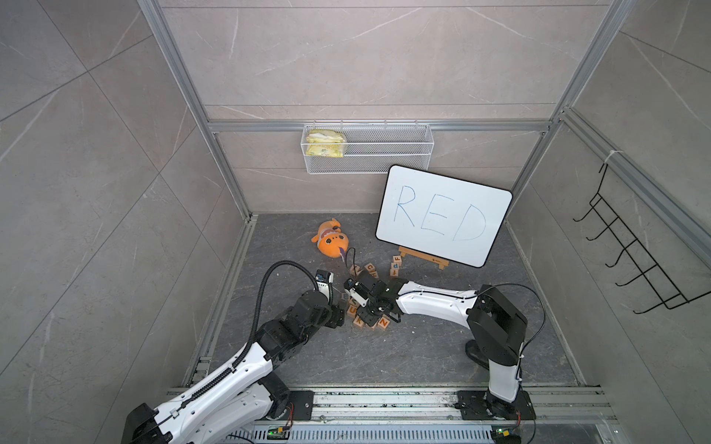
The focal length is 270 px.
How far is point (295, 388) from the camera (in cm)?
80.2
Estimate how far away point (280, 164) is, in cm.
107.5
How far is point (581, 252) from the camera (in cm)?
85.6
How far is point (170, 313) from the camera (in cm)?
78.5
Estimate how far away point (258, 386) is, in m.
0.645
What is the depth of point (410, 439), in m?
0.711
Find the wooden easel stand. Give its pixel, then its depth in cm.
(442, 263), 101.0 cm
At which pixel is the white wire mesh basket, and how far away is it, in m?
(341, 147), 0.894 m
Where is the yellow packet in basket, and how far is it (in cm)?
(328, 144), 89.4 cm
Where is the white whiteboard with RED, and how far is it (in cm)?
(421, 211), 97.3 cm
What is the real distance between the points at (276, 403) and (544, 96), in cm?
119.9
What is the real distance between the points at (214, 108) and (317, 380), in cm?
93.8
